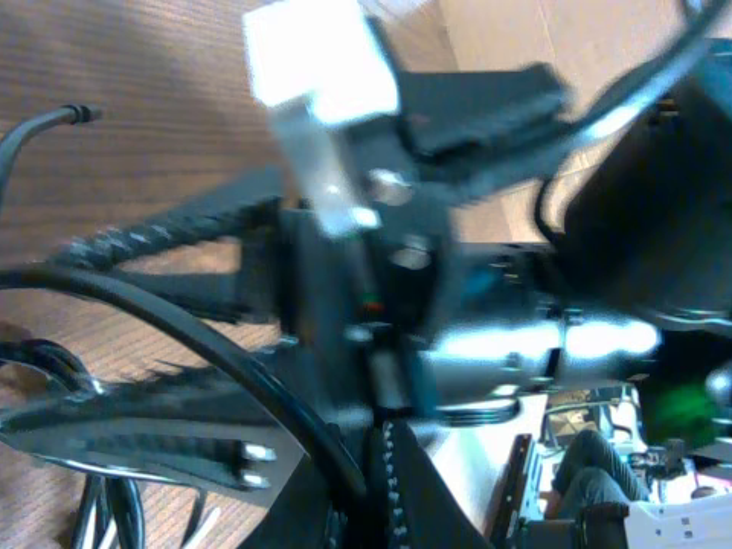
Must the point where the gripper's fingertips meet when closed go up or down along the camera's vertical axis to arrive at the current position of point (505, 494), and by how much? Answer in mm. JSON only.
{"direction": "down", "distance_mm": 238}

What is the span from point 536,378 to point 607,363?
0.090 ft

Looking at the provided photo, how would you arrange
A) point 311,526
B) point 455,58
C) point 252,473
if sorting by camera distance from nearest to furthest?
point 311,526, point 252,473, point 455,58

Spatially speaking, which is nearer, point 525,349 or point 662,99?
point 662,99

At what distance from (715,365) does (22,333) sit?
260 millimetres

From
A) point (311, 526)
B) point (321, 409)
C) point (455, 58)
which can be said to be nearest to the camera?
point (311, 526)

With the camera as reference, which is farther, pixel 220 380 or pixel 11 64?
pixel 11 64

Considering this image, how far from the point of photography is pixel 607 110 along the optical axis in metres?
0.098

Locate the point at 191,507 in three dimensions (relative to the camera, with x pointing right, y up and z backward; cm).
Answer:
(-8.7, -11.6, -24.4)

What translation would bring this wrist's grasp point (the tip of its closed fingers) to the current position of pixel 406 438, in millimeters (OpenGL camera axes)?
(8, 6, 11)

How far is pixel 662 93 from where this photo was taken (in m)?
0.110

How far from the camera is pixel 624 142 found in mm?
124

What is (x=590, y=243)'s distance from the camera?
13.9cm

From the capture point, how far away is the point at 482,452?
1.944 feet

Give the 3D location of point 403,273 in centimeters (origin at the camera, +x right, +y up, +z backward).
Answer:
(1.0, 0.0, -12.9)

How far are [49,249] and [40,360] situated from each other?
2.11 inches

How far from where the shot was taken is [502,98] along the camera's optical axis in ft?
0.306

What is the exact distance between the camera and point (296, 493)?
0.216 ft

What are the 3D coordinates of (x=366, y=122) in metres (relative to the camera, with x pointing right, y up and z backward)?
(0.000, 0.027, -0.087)

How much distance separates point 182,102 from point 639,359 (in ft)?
0.937

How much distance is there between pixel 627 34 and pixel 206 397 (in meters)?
0.838

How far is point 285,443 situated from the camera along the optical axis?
115 mm

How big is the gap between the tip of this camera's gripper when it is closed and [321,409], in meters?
0.020

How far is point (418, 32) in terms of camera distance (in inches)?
29.17

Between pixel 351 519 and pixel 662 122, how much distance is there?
109mm

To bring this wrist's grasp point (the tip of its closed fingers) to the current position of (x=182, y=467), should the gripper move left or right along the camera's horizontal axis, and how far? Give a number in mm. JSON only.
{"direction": "left", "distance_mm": 51}

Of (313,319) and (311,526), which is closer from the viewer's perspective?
(311,526)
